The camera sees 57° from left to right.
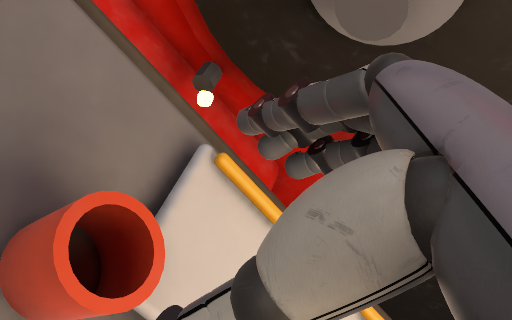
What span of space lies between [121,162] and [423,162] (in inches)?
9.12

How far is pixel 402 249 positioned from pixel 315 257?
0.015 meters

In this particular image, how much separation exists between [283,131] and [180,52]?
641mm

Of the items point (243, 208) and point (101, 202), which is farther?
point (243, 208)

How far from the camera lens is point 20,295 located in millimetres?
207

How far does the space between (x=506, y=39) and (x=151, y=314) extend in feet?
1.636

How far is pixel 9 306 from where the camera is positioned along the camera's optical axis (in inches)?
8.60

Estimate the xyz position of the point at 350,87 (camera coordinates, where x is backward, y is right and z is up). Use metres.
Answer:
(-0.126, 0.026, 0.020)

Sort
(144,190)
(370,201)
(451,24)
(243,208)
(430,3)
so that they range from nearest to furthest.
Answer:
(370,201) → (144,190) → (243,208) → (430,3) → (451,24)

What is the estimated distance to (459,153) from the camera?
7.7 cm

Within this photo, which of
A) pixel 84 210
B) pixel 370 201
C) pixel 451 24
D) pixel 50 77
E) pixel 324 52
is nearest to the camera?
pixel 370 201

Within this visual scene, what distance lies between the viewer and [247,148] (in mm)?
843

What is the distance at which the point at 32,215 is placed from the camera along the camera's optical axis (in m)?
0.238

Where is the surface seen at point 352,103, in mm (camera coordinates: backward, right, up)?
(-128, 26, 15)

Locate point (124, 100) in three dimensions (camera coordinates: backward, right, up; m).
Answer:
(-0.300, -0.084, 0.038)

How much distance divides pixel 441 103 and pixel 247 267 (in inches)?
2.00

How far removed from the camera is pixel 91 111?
280 mm

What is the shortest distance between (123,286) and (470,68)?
50.7 cm

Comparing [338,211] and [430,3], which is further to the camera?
[430,3]

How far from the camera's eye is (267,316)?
92 millimetres

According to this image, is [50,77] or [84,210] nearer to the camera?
[84,210]

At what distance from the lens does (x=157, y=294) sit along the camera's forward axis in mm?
255

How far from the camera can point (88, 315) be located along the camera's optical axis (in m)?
0.196
